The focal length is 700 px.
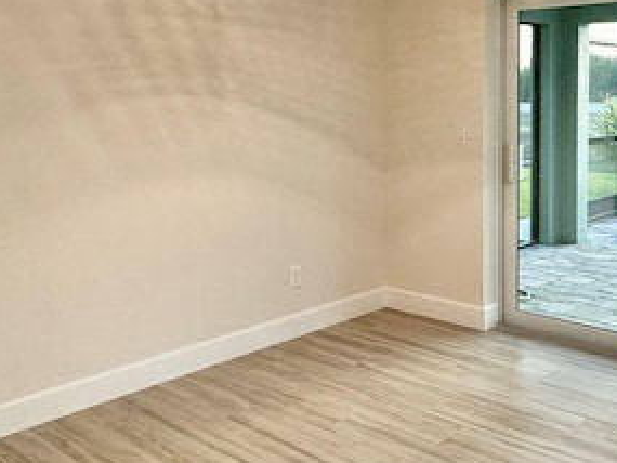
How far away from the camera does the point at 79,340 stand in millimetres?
3550

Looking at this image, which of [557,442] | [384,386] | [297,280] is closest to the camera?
[557,442]

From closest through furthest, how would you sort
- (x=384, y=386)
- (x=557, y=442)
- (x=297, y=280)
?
(x=557, y=442)
(x=384, y=386)
(x=297, y=280)

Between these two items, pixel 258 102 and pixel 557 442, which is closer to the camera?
pixel 557 442

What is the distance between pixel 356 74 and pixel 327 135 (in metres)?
0.46

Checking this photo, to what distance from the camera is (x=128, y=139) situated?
3527 mm

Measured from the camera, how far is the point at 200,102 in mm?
3749

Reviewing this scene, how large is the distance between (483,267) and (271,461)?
1956 mm

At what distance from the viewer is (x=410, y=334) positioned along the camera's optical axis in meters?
4.39

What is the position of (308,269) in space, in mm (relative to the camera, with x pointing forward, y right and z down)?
(4455, 18, 222)

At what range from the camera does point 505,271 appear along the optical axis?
4.44 metres

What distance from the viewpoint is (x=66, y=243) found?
343 centimetres

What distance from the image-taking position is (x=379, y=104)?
4.66 metres

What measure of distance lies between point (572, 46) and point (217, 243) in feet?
8.04

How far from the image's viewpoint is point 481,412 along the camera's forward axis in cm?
327

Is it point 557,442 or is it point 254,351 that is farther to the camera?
point 254,351

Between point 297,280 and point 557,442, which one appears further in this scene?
point 297,280

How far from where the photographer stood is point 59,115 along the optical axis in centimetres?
330

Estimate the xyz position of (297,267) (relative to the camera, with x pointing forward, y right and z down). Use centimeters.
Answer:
(438, -5, 20)

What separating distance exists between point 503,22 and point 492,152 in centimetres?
82

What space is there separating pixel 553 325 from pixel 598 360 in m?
0.50

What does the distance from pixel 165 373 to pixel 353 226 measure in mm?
1510

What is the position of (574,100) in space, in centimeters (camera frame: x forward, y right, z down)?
(410, 166, -81)
